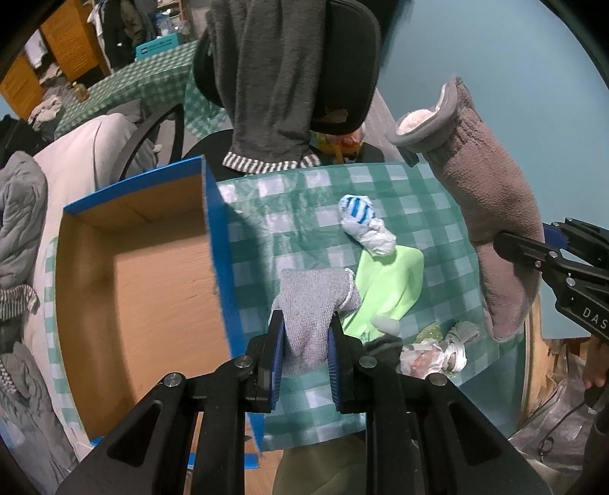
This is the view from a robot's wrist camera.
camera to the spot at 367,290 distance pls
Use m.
Around 0.300 m.
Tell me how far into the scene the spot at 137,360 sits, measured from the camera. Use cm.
About 24.7 cm from the camera.
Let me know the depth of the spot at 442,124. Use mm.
89 mm from the camera.
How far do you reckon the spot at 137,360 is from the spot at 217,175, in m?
Approximately 0.484 m.
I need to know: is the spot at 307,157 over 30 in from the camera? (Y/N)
N
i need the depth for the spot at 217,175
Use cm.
About 56.7 cm from the camera.
